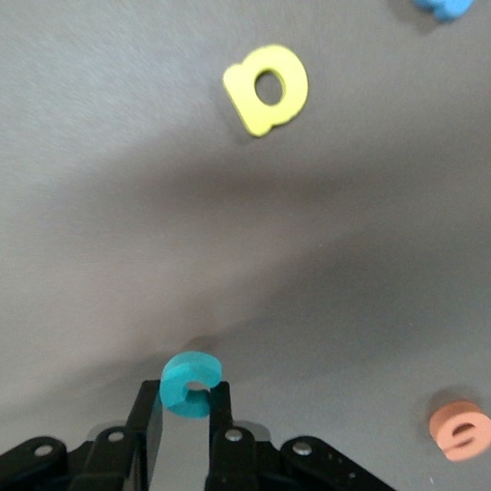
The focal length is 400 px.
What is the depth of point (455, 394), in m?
0.178
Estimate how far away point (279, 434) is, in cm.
18.2
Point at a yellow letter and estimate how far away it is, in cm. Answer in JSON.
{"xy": [276, 59], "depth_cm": 13.0}
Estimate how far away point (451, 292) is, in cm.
16.3
